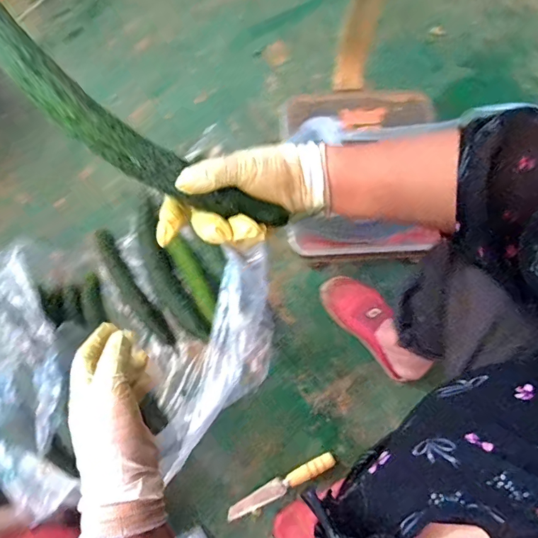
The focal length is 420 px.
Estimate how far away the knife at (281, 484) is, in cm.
71.8
